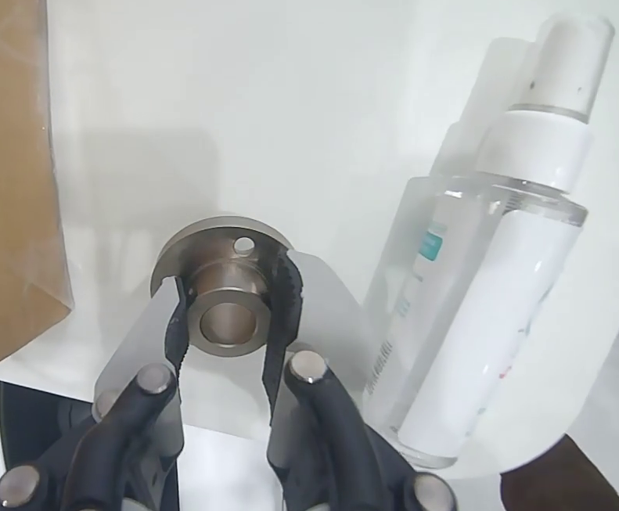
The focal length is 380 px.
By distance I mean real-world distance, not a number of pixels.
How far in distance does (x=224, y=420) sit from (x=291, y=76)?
0.15 metres

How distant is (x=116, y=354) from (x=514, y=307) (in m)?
0.11

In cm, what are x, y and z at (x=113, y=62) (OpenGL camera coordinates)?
(-7.7, 7.6, -13.9)

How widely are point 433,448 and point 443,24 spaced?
142mm

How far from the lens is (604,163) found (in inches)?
5.83

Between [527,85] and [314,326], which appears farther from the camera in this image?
[527,85]

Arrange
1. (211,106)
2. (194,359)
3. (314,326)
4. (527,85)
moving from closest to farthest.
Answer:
(314,326), (527,85), (211,106), (194,359)

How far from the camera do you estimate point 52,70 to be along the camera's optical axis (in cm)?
13.9

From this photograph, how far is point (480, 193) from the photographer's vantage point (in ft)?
0.39

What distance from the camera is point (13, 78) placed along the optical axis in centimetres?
12.3

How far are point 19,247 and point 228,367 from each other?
102 mm

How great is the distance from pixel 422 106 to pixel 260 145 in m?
0.06

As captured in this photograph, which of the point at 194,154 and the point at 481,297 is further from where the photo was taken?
the point at 194,154

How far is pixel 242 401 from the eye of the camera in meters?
0.17

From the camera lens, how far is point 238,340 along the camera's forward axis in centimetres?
12.7

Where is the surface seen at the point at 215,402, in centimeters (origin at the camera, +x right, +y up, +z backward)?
(-4.6, -7.2, -17.2)

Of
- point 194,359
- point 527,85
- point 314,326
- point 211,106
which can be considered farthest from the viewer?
point 194,359

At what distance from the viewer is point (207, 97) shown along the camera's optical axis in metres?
0.14

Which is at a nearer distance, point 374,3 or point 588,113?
point 588,113

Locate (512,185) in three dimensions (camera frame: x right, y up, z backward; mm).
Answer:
(56, 19, -117)

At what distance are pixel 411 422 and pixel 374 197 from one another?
82 millimetres

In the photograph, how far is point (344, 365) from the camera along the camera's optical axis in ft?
0.33

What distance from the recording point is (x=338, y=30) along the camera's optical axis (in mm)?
138
